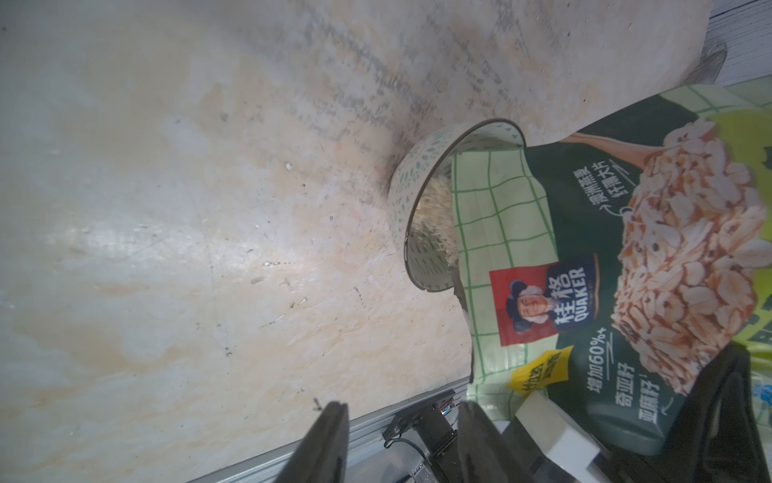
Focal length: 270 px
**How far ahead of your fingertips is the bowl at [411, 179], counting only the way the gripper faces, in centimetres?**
8.8

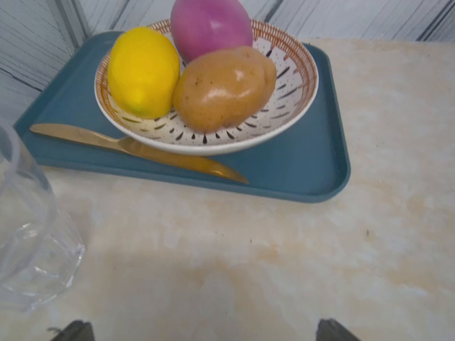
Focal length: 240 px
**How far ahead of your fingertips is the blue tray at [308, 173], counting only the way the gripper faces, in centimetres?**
11.6

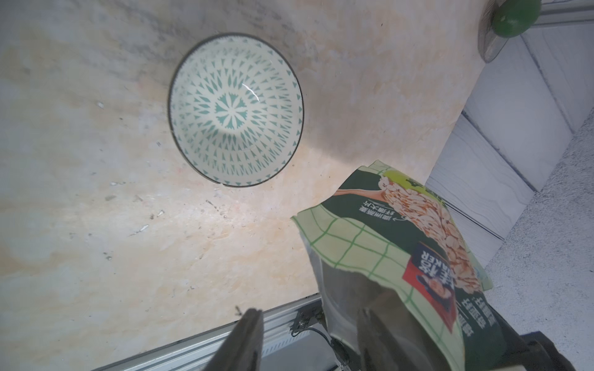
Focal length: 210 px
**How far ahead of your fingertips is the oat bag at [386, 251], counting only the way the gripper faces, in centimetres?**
4.4

